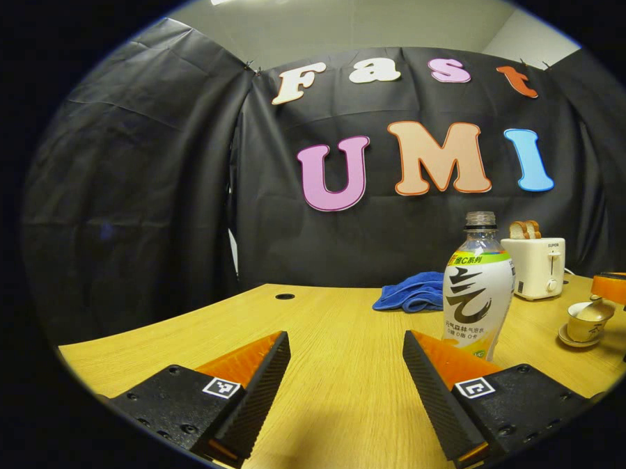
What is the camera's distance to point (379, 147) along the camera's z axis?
2.643 feet

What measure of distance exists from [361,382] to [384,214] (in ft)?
2.27

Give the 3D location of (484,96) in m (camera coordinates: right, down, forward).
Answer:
(0.739, -0.739, 0.592)

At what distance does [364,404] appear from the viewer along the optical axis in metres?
0.17

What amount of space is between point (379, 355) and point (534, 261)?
0.46 metres

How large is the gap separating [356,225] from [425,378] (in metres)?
0.79

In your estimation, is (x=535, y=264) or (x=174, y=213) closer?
(x=535, y=264)

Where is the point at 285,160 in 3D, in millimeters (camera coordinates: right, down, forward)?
(-135, -388, 983)

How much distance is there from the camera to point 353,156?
2.802ft

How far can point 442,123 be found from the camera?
0.69 metres

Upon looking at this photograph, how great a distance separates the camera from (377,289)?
2.332 feet

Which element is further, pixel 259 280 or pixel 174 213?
pixel 259 280

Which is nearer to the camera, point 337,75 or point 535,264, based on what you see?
point 535,264

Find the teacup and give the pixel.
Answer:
(583, 323)

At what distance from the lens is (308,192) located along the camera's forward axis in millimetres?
940

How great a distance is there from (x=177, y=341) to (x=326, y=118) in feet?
3.51

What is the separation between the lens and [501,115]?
22.45 inches

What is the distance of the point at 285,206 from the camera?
97.7 centimetres
